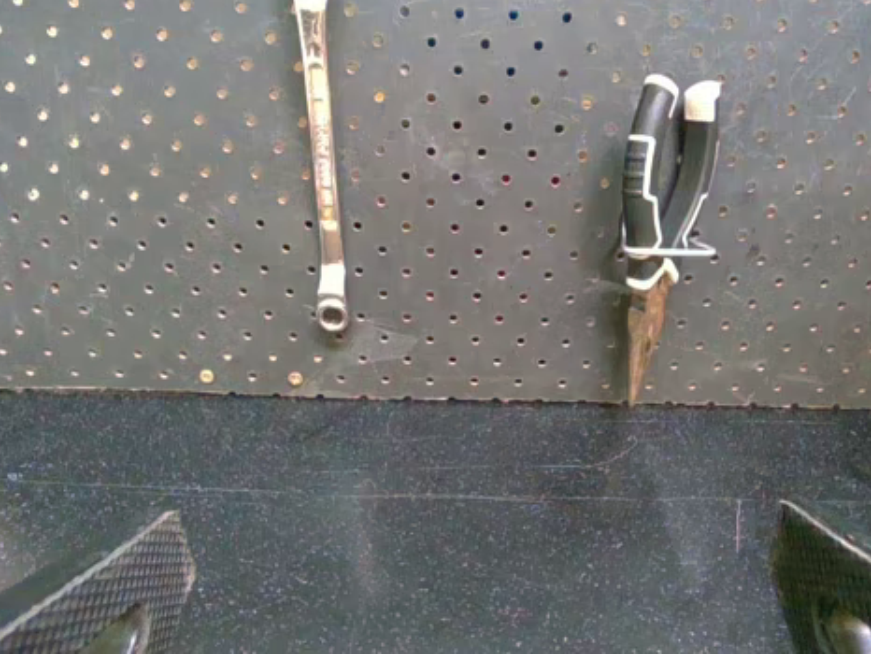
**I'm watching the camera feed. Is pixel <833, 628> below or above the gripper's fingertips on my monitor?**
Below.

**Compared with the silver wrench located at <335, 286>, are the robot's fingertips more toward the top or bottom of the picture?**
Bottom.

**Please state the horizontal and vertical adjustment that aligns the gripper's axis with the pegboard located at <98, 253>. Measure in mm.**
216 mm left, 41 mm down.

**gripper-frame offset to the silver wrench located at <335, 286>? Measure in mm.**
84 mm left, 55 mm down, 221 mm forward.

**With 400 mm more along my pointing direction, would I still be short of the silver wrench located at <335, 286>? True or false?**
False.

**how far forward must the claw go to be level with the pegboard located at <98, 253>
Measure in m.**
0.227 m.

